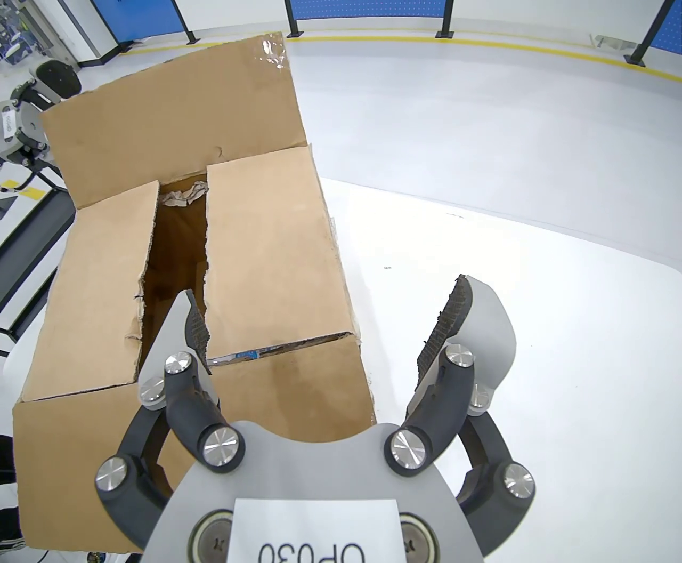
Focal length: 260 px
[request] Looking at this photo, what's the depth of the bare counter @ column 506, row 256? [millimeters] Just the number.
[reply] 370
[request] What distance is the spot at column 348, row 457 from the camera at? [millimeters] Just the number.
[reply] 60
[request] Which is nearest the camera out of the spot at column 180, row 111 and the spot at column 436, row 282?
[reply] spot at column 180, row 111
